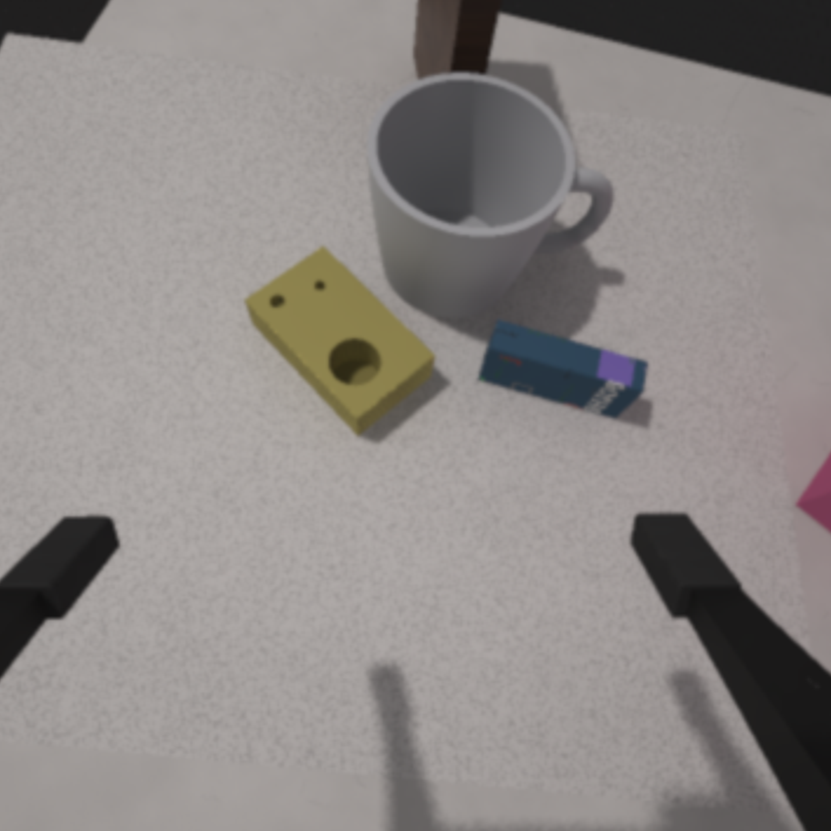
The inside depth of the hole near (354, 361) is 0.8 inches.
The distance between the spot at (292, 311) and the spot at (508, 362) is 4.2 inches.
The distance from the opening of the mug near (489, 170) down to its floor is 2.9 inches.
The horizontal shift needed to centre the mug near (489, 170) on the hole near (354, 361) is 3.6 inches.
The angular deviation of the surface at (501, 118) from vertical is 5 degrees.
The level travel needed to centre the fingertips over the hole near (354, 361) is 4.1 inches.
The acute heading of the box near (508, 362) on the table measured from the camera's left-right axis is 15 degrees.
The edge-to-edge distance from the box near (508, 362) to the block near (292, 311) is 0.9 inches.
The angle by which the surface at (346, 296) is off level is 0 degrees.
